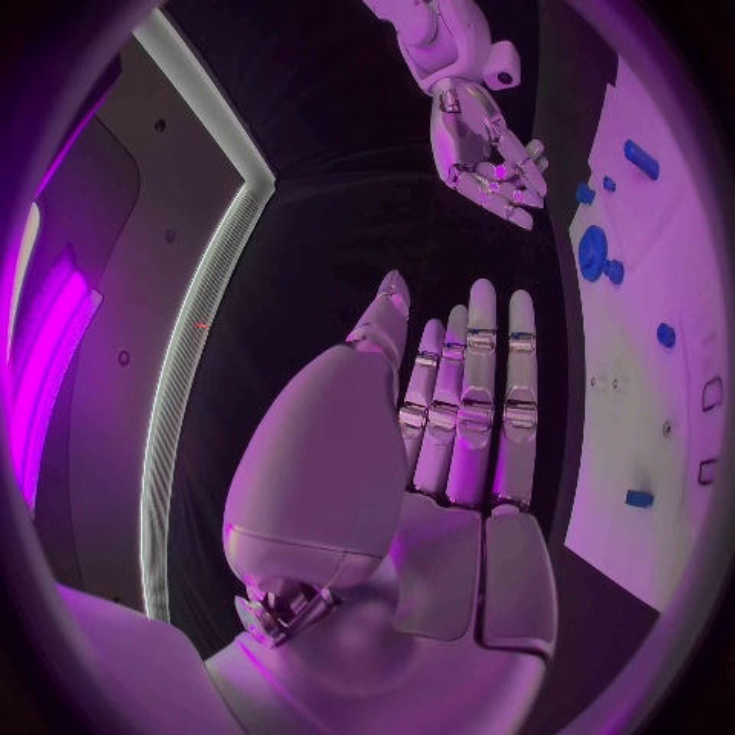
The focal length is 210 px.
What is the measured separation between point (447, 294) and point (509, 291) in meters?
0.175

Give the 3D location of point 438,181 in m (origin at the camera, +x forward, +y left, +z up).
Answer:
(0.651, -0.257, 0.567)

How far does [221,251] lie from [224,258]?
0.036 m

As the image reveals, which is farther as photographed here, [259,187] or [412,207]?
[259,187]

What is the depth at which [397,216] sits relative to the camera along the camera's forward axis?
2.189 ft

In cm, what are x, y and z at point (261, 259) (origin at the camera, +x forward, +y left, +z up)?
(92.6, 56.0, 44.2)

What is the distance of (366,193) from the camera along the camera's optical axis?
2.493 feet

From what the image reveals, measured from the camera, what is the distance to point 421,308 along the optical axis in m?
0.553

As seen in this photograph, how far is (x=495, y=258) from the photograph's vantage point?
1.668 ft

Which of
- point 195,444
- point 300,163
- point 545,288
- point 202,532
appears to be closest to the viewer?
point 545,288

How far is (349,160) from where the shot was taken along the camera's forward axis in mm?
888

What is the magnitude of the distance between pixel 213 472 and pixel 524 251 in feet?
4.257

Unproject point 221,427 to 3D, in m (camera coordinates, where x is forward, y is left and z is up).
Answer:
(0.732, 0.629, -0.203)

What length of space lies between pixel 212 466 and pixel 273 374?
46.5cm

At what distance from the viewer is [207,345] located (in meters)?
0.938

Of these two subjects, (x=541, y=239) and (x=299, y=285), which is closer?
(x=541, y=239)

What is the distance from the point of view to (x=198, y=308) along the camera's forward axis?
90.9 centimetres

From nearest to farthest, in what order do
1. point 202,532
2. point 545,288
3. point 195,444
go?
point 545,288
point 202,532
point 195,444

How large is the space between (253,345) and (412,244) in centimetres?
67.5

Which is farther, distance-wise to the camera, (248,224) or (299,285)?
(248,224)

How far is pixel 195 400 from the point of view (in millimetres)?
869

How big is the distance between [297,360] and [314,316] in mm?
132

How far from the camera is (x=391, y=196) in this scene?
0.704 meters
